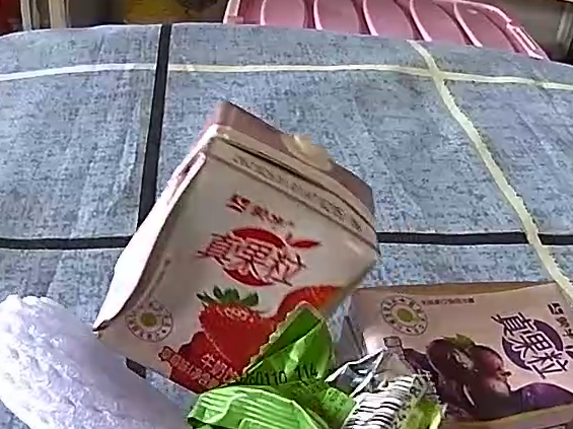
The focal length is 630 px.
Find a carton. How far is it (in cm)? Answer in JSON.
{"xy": [256, 227], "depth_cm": 14.0}
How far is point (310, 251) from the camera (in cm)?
14.3
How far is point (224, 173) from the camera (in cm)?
13.5
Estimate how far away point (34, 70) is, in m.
0.327
